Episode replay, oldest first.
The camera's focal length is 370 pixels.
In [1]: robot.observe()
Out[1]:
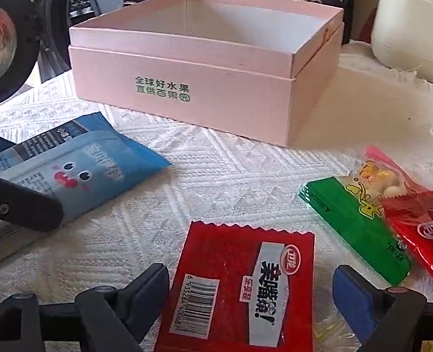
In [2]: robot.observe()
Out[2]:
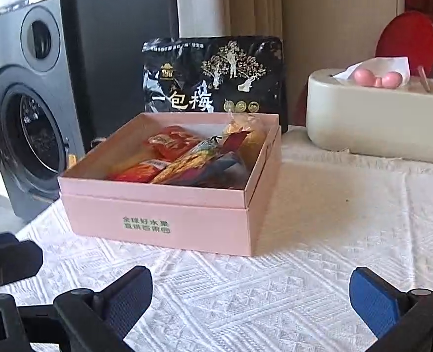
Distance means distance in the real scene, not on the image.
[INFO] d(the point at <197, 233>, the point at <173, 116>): 8.7 in.
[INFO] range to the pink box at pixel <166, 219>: 13.1 in.
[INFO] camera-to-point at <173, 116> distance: 19.7 in.
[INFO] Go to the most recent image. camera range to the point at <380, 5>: 30.2 in.
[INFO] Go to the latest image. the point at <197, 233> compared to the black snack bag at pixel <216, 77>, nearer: The point at <197, 233>.
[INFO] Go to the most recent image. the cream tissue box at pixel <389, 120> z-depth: 17.8 in.
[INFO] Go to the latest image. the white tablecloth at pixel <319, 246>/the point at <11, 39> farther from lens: The point at <11, 39>.
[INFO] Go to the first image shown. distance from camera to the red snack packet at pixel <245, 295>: 5.8 in.
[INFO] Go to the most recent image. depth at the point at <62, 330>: 3.1 in.
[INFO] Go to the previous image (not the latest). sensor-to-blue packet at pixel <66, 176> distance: 7.9 in.
